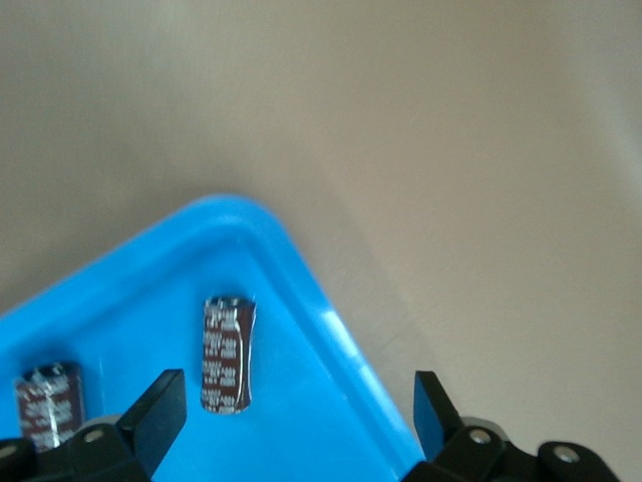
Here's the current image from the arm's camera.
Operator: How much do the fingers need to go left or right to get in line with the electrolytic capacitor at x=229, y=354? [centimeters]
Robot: Left: 4.3 cm
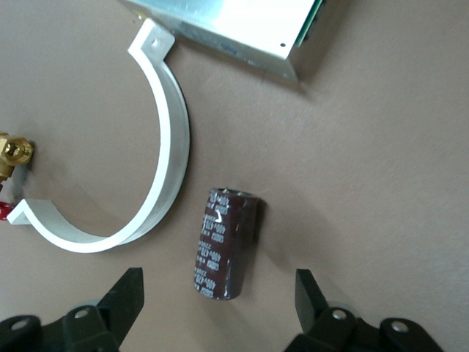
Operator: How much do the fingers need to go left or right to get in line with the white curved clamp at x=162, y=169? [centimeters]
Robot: Left: 3.6 cm
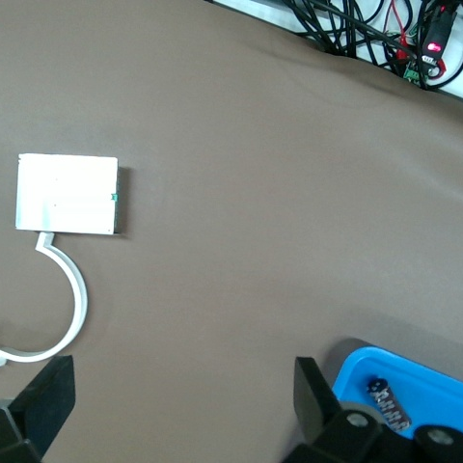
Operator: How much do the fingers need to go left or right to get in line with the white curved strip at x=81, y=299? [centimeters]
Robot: Left: 15.9 cm
